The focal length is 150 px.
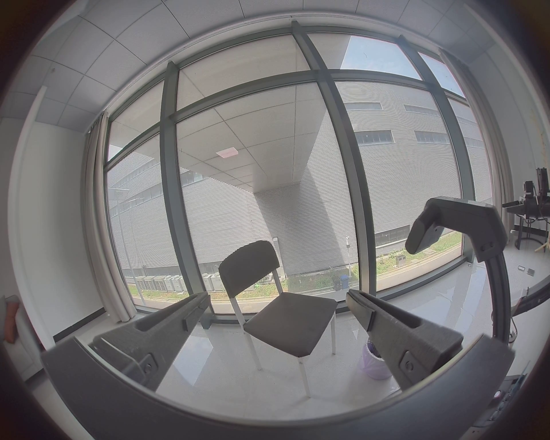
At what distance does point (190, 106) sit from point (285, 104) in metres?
0.867

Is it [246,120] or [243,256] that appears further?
[246,120]

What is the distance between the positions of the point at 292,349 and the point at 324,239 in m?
0.802

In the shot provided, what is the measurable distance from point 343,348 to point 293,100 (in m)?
1.880

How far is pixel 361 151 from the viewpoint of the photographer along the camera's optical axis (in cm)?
100.9

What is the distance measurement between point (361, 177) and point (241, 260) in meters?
0.910

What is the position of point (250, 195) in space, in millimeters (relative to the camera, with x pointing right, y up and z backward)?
(-190, 198, -1135)

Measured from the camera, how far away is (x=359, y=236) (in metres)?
1.021

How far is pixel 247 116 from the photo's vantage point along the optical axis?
42.23 inches

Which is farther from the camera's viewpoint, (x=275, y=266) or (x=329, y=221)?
(x=329, y=221)

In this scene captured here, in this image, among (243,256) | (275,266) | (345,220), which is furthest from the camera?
(345,220)

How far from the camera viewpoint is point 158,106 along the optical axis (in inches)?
42.70

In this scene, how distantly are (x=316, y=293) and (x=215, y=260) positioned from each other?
0.905m

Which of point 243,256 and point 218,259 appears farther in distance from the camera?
point 218,259

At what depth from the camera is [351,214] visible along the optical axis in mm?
1070

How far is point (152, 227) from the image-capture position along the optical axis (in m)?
1.246

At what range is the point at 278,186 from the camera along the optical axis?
1106 mm

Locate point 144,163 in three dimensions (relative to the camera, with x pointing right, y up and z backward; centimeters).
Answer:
(-138.2, 61.7, -119.2)

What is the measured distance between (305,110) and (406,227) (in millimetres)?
1299

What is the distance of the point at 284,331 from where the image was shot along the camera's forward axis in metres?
0.561

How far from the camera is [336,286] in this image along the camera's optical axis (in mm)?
1135

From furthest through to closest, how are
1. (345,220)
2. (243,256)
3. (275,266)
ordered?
(345,220)
(275,266)
(243,256)

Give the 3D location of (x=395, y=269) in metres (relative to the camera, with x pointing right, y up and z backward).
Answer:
(1.069, -0.433, -1.067)
